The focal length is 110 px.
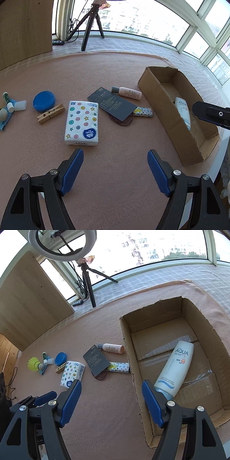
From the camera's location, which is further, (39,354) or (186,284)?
(39,354)

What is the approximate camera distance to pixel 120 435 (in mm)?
164

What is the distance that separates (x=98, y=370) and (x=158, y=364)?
13.6 cm

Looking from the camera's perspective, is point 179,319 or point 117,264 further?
point 117,264

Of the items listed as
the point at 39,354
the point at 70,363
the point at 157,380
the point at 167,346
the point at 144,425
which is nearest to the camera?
the point at 144,425

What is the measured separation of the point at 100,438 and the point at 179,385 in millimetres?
197

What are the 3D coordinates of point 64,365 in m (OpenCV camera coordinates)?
(-0.154, 0.060, 0.307)

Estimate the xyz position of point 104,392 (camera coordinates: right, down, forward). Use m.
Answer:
(-0.023, 0.106, 0.229)

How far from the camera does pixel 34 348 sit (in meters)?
0.503

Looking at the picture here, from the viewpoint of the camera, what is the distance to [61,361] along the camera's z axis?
321mm

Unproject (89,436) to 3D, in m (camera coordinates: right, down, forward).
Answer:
(-0.056, 0.207, 0.181)

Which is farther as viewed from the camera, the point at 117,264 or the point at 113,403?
the point at 117,264

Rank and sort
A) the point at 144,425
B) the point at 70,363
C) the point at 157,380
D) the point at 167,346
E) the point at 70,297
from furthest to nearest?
the point at 70,297 → the point at 70,363 → the point at 167,346 → the point at 157,380 → the point at 144,425

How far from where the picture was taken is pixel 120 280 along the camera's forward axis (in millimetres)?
478

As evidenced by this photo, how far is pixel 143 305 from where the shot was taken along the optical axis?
325 millimetres

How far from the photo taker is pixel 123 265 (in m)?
0.479

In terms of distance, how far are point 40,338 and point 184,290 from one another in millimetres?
722

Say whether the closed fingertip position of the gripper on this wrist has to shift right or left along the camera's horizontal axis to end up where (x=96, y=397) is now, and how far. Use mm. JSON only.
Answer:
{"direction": "left", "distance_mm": 39}

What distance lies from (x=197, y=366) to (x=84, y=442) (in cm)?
30.4

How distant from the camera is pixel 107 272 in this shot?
49.1 cm

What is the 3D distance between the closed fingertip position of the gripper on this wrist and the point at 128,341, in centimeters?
11.4

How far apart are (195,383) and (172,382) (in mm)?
61

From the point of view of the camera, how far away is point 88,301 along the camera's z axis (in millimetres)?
485

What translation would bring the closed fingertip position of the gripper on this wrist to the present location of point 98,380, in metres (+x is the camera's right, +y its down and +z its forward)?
(-0.036, 0.039, 0.124)

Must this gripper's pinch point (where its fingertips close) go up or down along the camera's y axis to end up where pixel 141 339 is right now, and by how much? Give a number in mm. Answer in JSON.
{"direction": "up", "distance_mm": 58}

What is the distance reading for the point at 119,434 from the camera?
16.6 cm

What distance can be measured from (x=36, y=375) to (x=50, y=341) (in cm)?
17.2
